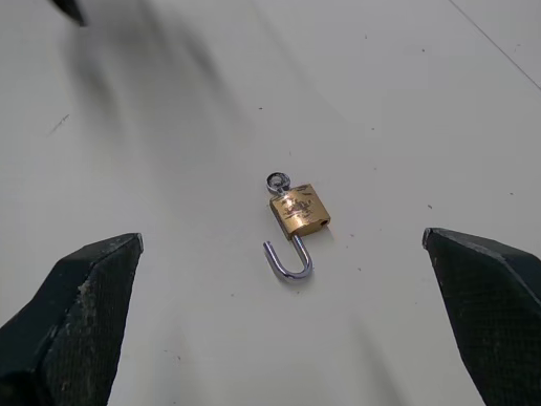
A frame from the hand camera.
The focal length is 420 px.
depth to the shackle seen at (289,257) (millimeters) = 203
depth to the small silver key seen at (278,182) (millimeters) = 226
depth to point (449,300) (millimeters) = 96
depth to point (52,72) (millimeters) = 249
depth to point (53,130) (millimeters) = 225
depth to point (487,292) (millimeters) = 80
